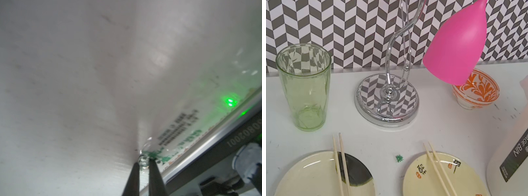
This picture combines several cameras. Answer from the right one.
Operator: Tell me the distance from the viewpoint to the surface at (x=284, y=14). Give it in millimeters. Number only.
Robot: 476
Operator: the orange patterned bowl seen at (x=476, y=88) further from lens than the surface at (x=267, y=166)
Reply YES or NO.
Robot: YES
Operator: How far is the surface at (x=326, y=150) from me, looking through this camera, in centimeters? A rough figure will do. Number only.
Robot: 42
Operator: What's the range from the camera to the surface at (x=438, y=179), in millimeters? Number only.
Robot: 443
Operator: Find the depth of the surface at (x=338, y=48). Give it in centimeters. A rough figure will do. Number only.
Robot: 57
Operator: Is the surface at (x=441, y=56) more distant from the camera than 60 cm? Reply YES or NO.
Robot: NO
